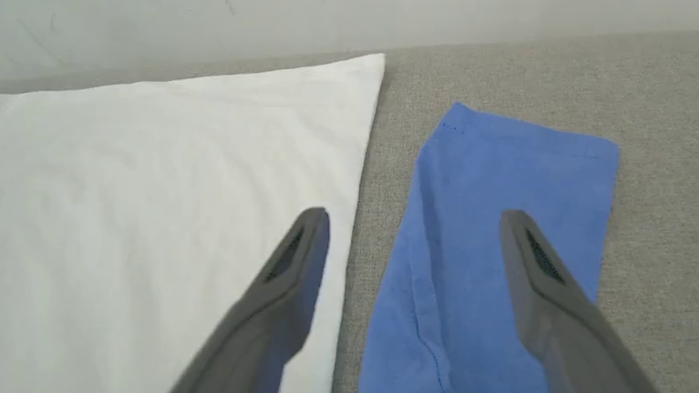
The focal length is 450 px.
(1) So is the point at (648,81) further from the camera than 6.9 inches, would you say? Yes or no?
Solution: yes
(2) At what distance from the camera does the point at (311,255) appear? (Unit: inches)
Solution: 3.7 inches
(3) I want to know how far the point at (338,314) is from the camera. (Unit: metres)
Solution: 0.200 metres
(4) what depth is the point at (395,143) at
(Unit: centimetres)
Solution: 27.9 centimetres
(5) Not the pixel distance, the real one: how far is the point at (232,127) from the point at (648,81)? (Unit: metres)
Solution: 0.288 metres
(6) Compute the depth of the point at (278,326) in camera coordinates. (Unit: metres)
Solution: 0.079 metres
